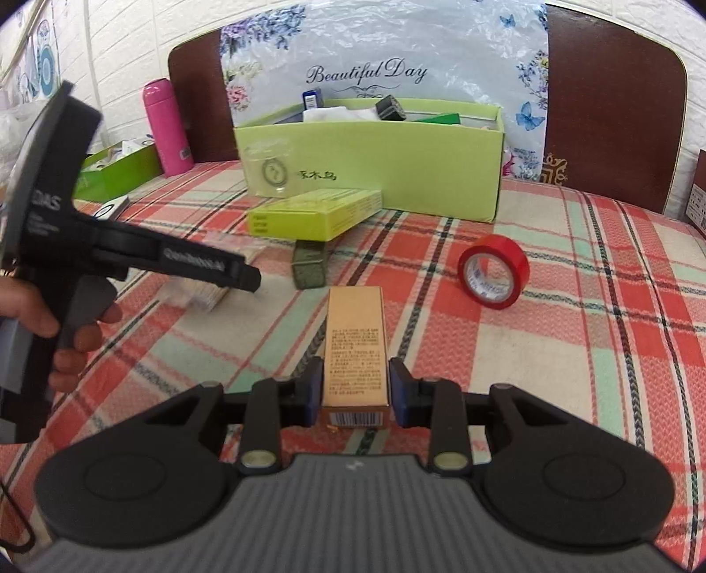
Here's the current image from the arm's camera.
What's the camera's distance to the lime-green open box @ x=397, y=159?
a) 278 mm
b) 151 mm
a)
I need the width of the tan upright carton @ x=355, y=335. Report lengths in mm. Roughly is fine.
26 mm
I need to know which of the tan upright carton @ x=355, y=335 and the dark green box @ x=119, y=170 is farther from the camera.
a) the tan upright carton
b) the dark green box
b)
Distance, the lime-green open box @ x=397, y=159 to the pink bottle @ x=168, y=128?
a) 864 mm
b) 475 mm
b)
